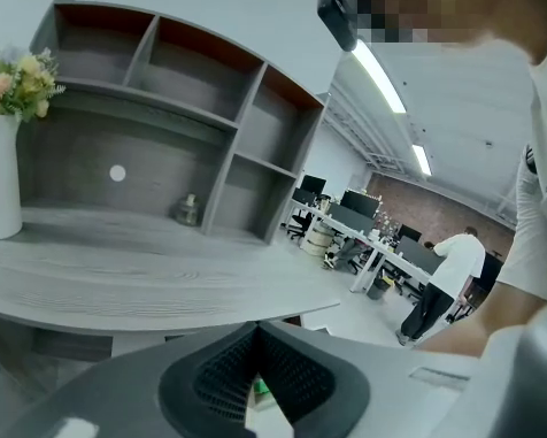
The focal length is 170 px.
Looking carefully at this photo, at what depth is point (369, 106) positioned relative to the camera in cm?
251.0

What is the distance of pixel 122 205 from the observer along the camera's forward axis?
43.0 centimetres

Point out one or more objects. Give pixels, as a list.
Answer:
- person [451, 277]

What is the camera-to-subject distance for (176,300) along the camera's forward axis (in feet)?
0.756

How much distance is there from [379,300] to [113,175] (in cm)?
311.7

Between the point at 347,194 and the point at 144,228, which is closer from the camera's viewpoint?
the point at 144,228

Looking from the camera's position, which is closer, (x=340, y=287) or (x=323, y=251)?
(x=340, y=287)

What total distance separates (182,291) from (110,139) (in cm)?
47.8

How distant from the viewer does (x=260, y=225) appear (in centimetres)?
71.5

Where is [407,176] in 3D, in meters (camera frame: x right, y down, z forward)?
(3.484, -1.156, 3.988)

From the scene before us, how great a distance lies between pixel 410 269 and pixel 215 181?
2.203m

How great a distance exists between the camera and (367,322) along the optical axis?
162.1 cm

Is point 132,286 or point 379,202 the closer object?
point 132,286

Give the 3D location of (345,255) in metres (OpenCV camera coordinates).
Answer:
(1.219, 0.601, 2.810)

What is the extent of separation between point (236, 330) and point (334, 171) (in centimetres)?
443.1

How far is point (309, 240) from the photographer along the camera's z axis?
307.3 centimetres

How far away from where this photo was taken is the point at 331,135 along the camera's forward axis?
3679 millimetres

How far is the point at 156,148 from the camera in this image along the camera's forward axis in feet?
1.438
